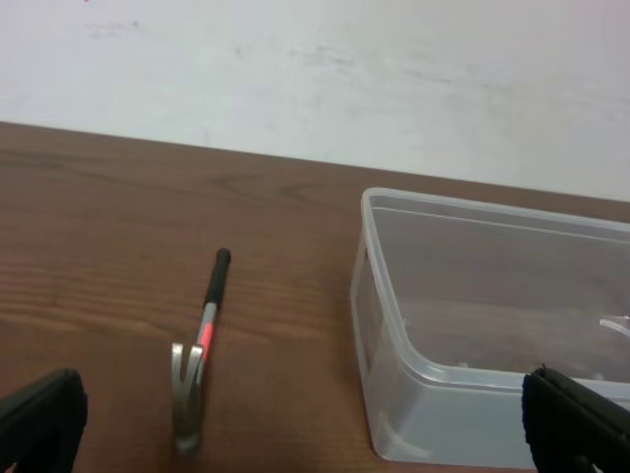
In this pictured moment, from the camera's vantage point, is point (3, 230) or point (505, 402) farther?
point (3, 230)

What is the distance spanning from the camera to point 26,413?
70 mm

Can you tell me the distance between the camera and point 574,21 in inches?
20.86

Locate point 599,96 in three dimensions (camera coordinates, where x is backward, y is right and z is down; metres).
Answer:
(-0.588, 0.399, -0.196)

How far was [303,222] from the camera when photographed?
472 millimetres

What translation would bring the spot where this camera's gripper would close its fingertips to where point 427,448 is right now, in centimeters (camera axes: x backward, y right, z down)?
(-14.5, 6.4, 8.7)

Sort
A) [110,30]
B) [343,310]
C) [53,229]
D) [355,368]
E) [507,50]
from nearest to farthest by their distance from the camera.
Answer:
1. [355,368]
2. [343,310]
3. [53,229]
4. [110,30]
5. [507,50]

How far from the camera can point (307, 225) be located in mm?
468

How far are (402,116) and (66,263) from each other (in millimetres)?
440

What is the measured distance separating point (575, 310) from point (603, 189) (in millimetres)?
358

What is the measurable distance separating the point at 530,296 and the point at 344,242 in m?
0.19

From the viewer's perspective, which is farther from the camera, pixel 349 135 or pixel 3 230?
pixel 349 135

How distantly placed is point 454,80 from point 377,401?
1.495 ft

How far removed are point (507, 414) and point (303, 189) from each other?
45.9 centimetres

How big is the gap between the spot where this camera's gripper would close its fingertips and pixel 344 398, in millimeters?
211

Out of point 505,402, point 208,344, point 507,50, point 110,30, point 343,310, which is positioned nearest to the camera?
point 505,402

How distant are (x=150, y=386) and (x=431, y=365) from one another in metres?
0.18

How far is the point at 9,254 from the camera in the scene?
1.155 ft

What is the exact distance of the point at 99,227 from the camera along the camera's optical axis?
403 mm

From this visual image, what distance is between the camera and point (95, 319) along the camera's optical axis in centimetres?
31.1

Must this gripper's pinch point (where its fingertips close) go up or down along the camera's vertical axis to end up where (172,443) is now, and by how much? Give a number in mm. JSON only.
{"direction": "down", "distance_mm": 86}

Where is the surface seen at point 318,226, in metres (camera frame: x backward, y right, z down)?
(-0.469, 0.004, -0.011)

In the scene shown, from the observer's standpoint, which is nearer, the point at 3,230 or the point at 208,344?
the point at 208,344

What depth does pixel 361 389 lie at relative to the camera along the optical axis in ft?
0.98

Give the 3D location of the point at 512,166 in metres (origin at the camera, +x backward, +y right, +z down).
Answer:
(-0.638, 0.298, -0.106)

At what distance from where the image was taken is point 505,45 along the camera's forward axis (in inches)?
21.31

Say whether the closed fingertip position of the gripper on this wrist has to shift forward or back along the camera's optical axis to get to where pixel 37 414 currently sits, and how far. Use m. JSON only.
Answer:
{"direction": "back", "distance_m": 0.024}
